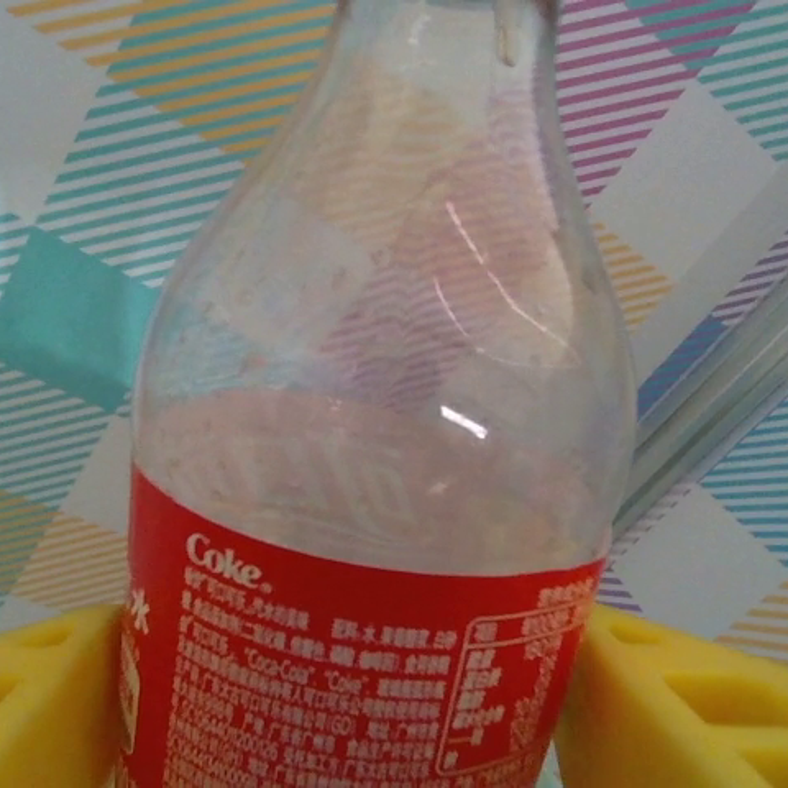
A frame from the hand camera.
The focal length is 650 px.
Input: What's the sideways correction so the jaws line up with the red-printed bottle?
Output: Right: 0.5 centimetres
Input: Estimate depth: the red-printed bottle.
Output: 7.2 centimetres
